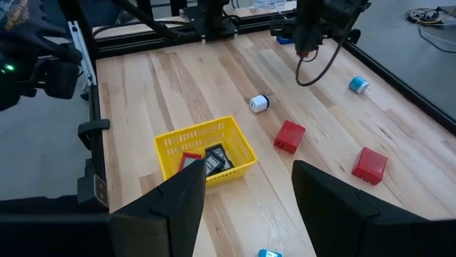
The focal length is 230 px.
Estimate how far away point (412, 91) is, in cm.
59.1
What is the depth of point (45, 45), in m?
0.30
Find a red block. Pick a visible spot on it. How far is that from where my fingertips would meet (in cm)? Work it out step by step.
Where the fingertips would meet: pixel (251, 169), depth ~ 10.9 cm
Red block: pixel (371, 160), depth ~ 42.9 cm
Forward = object depth - fingertip depth = 42.9 - 10.9 = 32.0 cm
Right of the fingertips ~ 25.7 cm
Down from the fingertips ~ 3.9 cm
Total distance = sqrt(forward**2 + right**2 + down**2) = sqrt(32.0**2 + 25.7**2 + 3.9**2) = 41.2 cm
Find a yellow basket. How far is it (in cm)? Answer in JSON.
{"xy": [190, 139], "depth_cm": 43.9}
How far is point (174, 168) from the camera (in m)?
0.43
